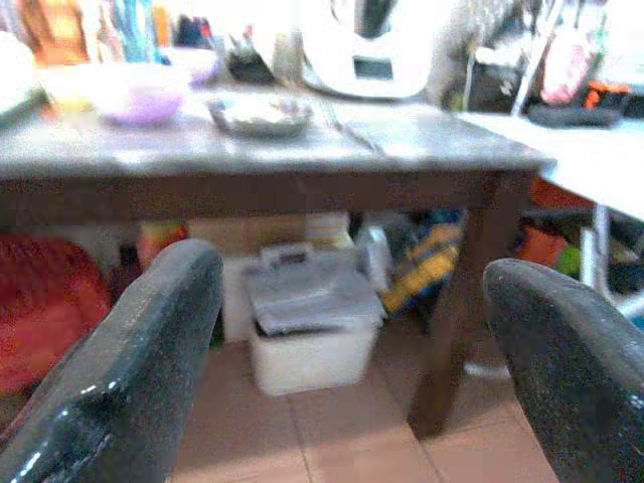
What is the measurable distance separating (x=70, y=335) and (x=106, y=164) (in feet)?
1.155

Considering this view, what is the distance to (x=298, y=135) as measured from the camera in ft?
1.848

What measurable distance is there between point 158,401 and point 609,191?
2.214ft

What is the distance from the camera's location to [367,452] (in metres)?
0.935

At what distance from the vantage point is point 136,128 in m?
0.553

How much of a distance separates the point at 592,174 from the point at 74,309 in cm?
82.2

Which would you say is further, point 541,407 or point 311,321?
point 311,321

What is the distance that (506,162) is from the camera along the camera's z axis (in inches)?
23.35

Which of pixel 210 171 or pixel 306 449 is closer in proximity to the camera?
pixel 210 171

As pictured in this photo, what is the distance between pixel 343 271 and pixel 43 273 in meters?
0.681

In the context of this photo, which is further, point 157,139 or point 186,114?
point 186,114

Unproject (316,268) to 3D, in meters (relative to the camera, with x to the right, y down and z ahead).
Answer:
(-0.027, 0.079, 1.114)

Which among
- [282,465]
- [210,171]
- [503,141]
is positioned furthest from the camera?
[282,465]

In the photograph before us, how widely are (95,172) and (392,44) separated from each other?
73.7 centimetres

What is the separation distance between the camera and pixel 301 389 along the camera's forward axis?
1.062 metres

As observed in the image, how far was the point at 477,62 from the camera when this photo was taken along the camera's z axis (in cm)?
103.8

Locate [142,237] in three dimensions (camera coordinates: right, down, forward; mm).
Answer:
(-477, -4, 1045)

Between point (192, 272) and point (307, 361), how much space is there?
968mm

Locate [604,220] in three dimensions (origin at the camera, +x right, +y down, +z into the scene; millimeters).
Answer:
(552, -37, 800)

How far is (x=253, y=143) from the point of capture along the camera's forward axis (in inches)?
21.23

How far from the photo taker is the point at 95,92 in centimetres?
50.8

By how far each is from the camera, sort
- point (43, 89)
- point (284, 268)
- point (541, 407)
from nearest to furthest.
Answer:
point (541, 407) → point (43, 89) → point (284, 268)

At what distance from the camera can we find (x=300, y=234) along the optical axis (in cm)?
113.3
